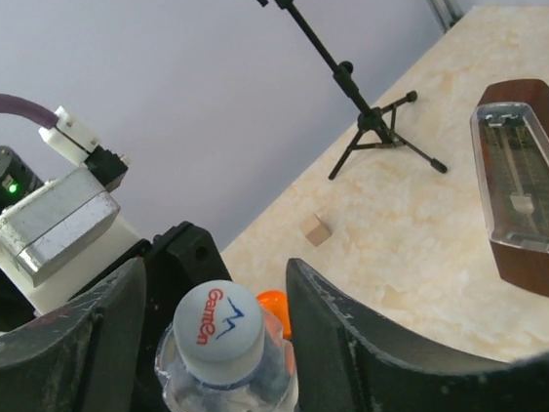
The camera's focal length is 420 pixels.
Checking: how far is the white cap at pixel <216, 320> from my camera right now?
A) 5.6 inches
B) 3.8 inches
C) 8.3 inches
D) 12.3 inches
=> A
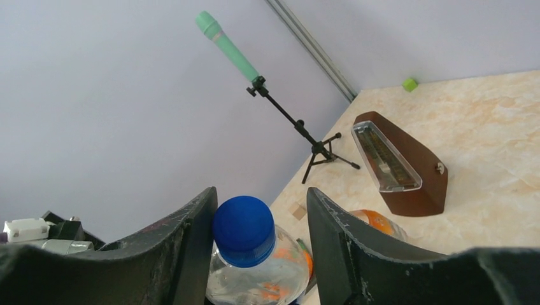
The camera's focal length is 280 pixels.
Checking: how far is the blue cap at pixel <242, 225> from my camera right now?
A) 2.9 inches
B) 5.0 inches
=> B
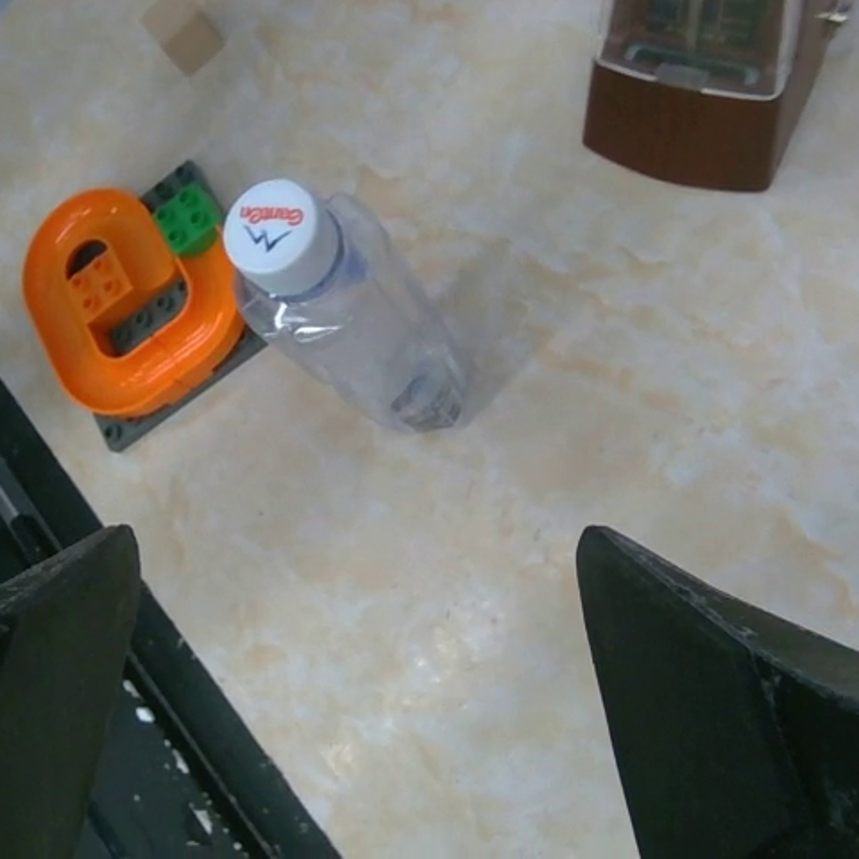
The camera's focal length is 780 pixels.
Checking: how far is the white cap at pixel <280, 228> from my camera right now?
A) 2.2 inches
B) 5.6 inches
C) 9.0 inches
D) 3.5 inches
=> C
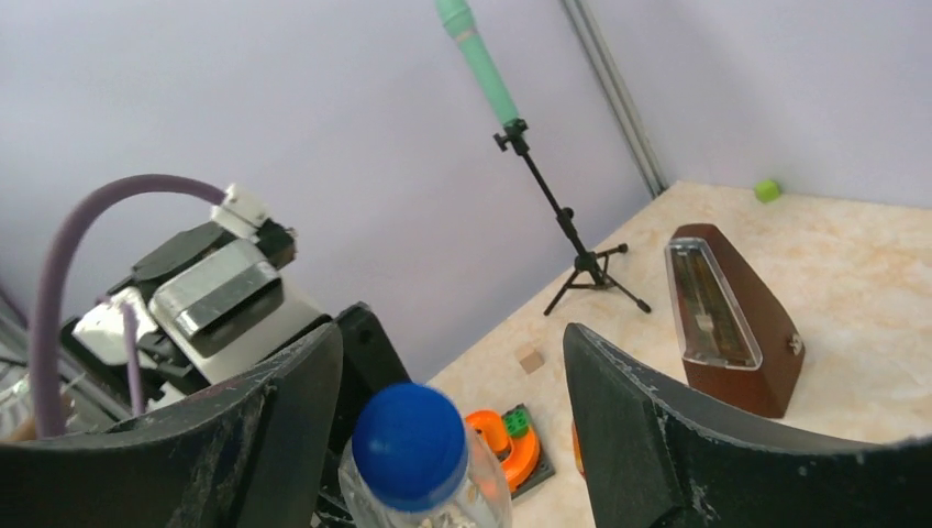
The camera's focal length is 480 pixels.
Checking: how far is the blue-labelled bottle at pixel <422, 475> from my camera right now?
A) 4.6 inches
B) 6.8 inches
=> A
